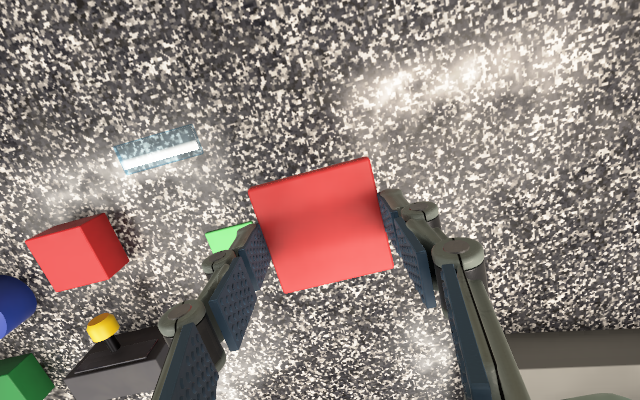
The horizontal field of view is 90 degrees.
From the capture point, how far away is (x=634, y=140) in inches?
16.23

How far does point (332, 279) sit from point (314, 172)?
0.067m

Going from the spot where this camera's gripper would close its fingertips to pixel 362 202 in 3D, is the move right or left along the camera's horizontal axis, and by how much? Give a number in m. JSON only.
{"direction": "right", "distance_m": 0.022}

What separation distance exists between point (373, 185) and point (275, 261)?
2.87 inches

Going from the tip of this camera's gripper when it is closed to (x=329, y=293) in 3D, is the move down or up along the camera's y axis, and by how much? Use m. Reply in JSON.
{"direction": "down", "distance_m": 0.120}

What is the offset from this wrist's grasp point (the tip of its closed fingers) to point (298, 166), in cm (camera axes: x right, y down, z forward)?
(-3.0, -6.6, 25.8)

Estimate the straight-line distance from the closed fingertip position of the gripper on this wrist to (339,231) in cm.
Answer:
2.0

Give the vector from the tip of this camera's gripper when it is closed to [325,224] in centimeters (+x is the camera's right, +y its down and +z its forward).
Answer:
(0.2, -0.8, 1.5)

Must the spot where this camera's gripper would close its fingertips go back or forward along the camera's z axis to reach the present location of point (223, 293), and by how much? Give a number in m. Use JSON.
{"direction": "back", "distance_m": 0.045}

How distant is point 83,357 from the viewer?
18.92 inches

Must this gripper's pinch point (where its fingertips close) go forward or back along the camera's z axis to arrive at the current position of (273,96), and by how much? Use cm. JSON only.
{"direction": "forward", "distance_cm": 23.0}

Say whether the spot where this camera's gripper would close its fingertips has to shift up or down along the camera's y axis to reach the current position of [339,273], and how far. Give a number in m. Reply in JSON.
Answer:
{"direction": "down", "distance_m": 0.023}

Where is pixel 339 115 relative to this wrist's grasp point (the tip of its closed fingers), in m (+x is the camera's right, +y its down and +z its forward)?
(0.023, -0.128, 0.237)

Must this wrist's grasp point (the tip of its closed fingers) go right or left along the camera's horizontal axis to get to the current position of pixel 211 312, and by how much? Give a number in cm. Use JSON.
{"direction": "left", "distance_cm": 4.4}

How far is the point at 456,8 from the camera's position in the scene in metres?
0.367

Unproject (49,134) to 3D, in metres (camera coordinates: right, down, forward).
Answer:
(-0.349, -0.085, 0.416)

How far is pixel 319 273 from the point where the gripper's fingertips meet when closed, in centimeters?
3.4

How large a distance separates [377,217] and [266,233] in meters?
0.064

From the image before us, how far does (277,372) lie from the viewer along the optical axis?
53.9cm

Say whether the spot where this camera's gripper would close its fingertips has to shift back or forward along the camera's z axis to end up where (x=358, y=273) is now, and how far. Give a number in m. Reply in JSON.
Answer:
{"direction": "forward", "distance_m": 0.025}
